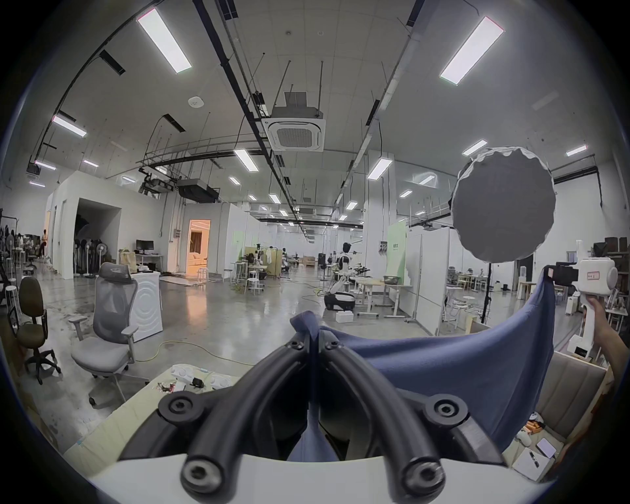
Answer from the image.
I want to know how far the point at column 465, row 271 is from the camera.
7.82 m.
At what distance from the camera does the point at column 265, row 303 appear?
Approximately 4.34 m.
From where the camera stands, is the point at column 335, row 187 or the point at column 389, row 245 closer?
Looks like the point at column 389, row 245.
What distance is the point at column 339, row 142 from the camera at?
5.78 m from the camera.
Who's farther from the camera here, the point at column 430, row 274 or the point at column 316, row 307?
The point at column 316, row 307.
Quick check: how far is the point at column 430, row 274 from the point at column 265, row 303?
About 3.66 m.
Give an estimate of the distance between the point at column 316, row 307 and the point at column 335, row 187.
That's roughly 5.78 m.
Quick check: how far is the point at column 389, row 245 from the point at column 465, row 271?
Straight line: 7.07 m.
